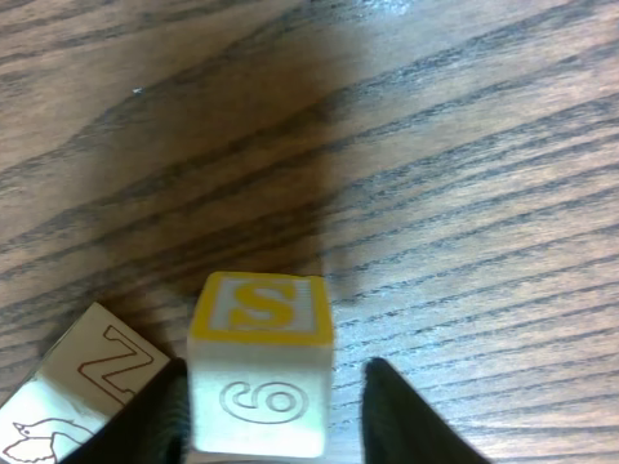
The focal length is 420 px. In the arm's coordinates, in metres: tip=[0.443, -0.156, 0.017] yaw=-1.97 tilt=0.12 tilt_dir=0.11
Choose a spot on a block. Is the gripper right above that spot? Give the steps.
Block: pixel (259, 353)
Where the gripper would land: (267, 381)
Gap right in the image ≈ -0.001 m
Gap up in the image ≈ 0.016 m
Image right, in the arm's axes = (cos(yaw), sin(yaw)) = (cos(-1.97), sin(-1.97)) = (-0.389, -0.921)
Image up, in the arm's axes = (-sin(yaw), cos(yaw)) = (0.921, -0.389)
Move = gap right * image right + gap up * image up = -0.001 * (-0.389, -0.921) + 0.016 * (0.921, -0.389) = (0.015, -0.005) m
New position = tip + move = (0.443, -0.156) + (0.015, -0.005) = (0.458, -0.161) m
Distance to move = sqrt(0.015^2 + (-0.005)^2) = 0.016 m
Lined up (within 0.02 m)? 0.016 < 0.02, so yes
